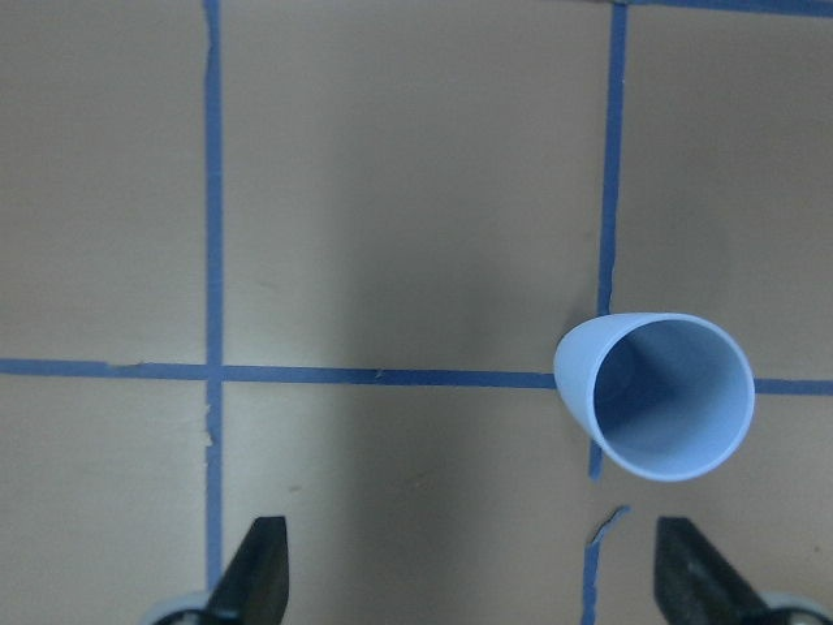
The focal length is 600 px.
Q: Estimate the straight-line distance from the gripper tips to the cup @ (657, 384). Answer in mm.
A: 238
